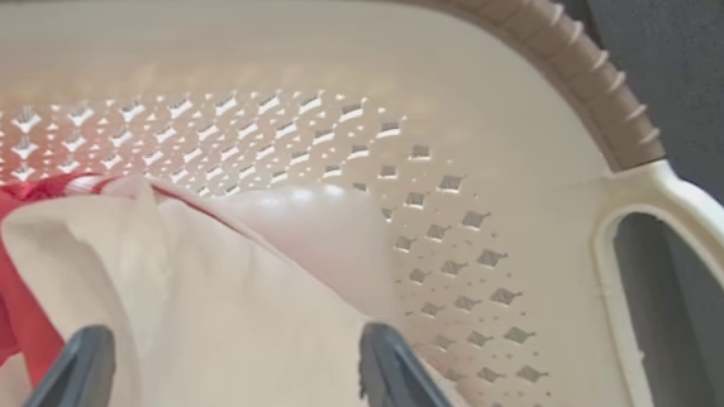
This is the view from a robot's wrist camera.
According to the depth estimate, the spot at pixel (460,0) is 15.8 cm from the camera.
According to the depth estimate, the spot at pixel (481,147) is 18.7 cm from the camera.
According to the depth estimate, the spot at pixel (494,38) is 16.4 cm from the camera.
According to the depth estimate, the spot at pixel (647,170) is 16.2 cm from the camera.
